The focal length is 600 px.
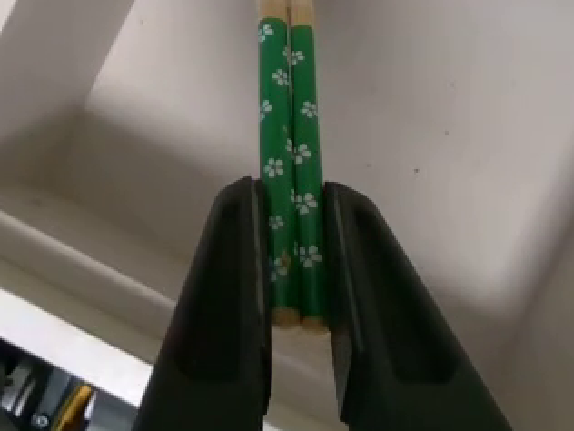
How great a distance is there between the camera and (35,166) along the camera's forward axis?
1.148 ft

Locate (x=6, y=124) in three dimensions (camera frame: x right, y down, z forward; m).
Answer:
(-0.143, -0.046, 0.294)

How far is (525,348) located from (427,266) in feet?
0.246

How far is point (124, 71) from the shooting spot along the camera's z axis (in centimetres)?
37.9

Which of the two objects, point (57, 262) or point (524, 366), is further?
point (524, 366)

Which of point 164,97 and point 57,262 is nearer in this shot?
point 57,262

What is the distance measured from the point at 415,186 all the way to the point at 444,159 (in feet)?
0.083

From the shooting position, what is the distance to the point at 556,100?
0.389 meters

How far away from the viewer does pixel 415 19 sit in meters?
0.382

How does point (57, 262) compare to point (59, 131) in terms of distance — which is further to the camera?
point (59, 131)

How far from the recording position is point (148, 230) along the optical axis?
1.260 feet

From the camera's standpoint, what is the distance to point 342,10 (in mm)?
379

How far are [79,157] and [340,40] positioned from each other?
18.5cm

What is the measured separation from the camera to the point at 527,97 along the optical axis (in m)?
0.388

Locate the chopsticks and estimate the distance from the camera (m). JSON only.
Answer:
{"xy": [287, 73], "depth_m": 0.201}

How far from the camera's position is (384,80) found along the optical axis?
0.383 m

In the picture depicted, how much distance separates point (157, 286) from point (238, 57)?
176 mm

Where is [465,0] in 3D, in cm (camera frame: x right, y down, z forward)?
(11.2, -13.6, 38.3)
